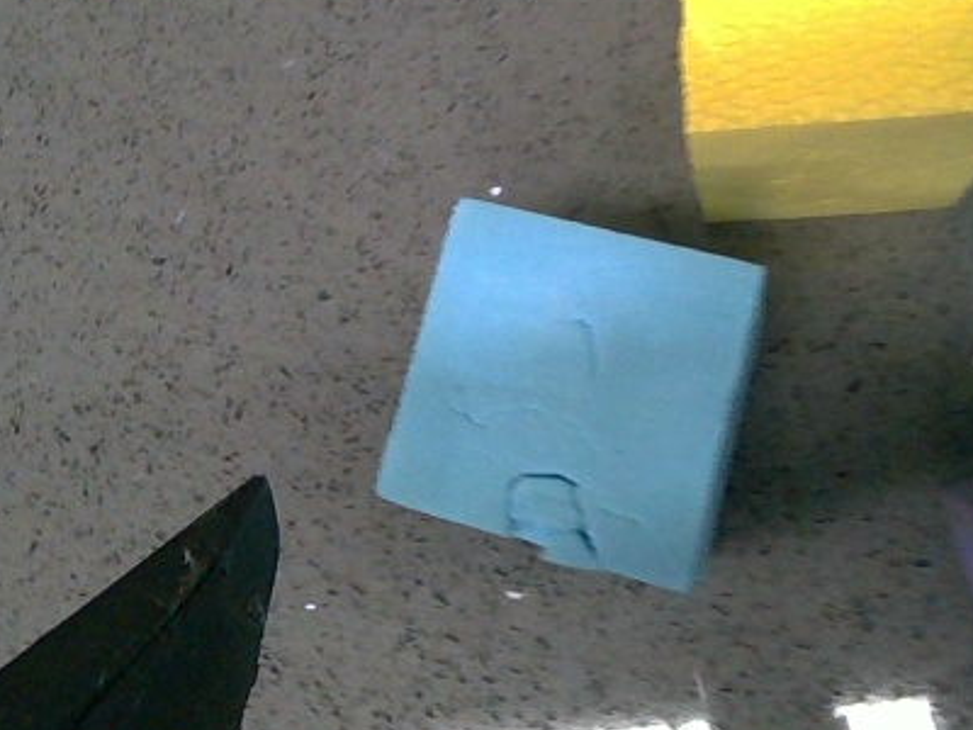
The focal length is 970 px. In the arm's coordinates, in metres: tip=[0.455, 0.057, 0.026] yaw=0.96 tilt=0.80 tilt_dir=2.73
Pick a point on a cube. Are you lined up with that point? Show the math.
Cube: pixel (850, 37)
Where the gripper would land if lowered vertically: (699, 519)
Gap right in the picture ~ 0.029 m
Gap up in the picture ~ 0.082 m
Picture right, in the arm's axes = (cos(yaw), sin(yaw)) = (cos(0.96), sin(0.96)) = (0.574, 0.819)
Picture up, in the arm's axes = (-sin(yaw), cos(yaw)) = (-0.819, 0.574)
Move = gap right * picture right + gap up * picture up = 0.029 * (0.574, 0.819) + 0.082 * (-0.819, 0.574) = (-0.051, 0.071) m
Target = tip + move = (0.455, 0.057) + (-0.051, 0.071) = (0.404, 0.128) m
Distance to move = sqrt((-0.051)**2 + 0.071**2) = 0.087 m
Lined up (within 0.02 m)? 0.087 >= 0.02, so no
